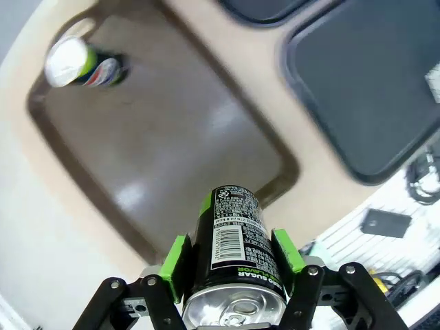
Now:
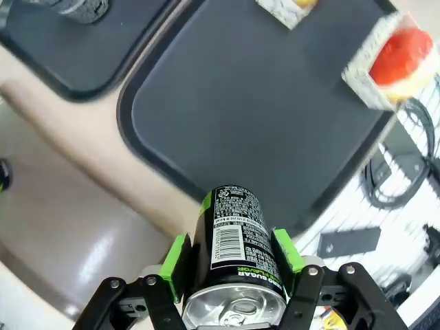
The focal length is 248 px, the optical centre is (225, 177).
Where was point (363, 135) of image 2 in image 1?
[431, 123]
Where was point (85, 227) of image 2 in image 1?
[199, 137]
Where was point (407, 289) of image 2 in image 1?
[416, 287]
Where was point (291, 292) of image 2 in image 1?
on the gripper
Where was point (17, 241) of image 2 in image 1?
[94, 143]
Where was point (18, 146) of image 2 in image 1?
[146, 43]
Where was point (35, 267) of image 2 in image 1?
[105, 176]
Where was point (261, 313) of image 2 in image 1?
moved
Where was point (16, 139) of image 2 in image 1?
[146, 36]
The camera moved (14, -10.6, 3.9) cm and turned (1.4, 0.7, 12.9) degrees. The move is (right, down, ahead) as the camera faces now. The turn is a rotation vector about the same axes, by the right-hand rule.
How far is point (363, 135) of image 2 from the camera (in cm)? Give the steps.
Same point in image 1: (431, 123)
Lens distortion: too large to triangulate
Depth ≈ 27.3 cm
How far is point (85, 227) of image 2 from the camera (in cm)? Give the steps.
Same point in image 1: (199, 137)
Lens distortion: too large to triangulate
Depth ≈ 29.8 cm
